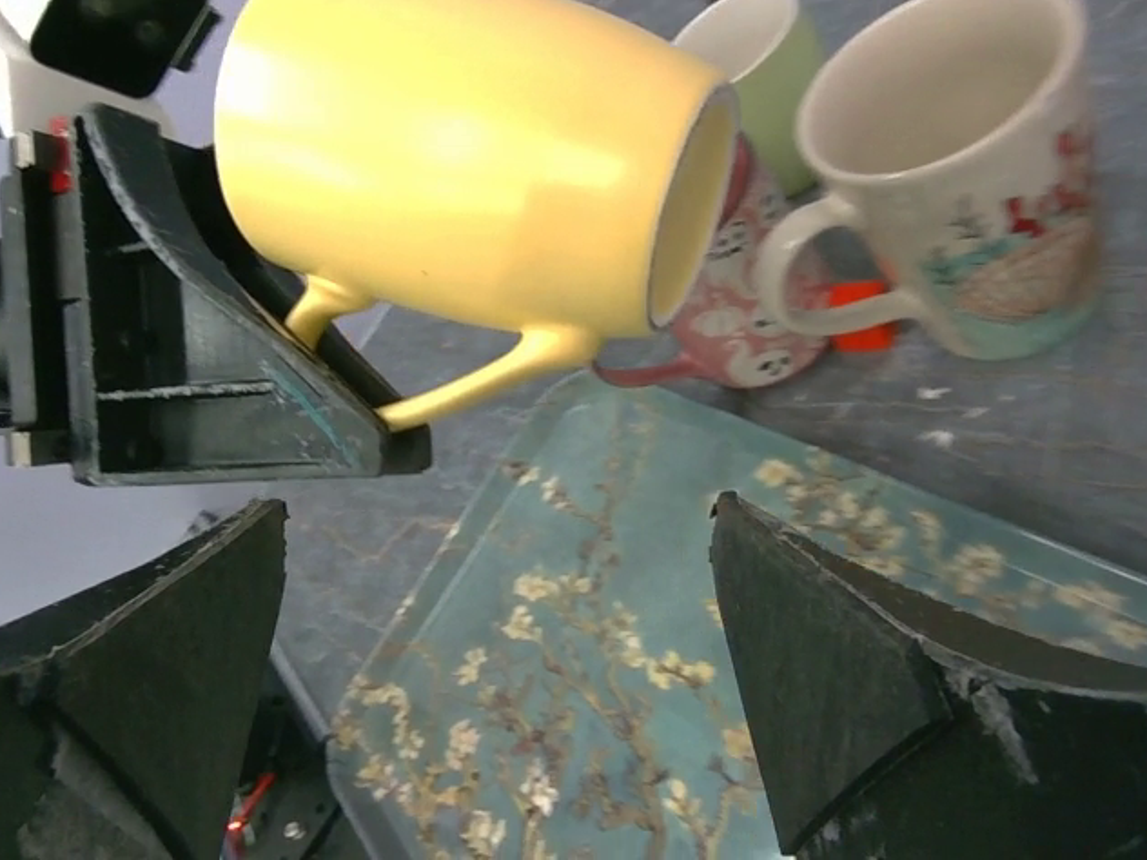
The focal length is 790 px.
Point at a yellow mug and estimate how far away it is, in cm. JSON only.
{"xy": [474, 142], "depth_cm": 15.1}
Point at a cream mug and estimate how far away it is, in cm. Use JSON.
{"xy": [944, 111], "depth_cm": 32.8}
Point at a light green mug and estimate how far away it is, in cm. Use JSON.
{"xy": [748, 35], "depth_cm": 43.6}
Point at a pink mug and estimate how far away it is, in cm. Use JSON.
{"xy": [743, 352], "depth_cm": 40.1}
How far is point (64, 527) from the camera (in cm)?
73.1
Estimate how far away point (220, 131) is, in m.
0.17
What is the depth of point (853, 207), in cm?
29.7
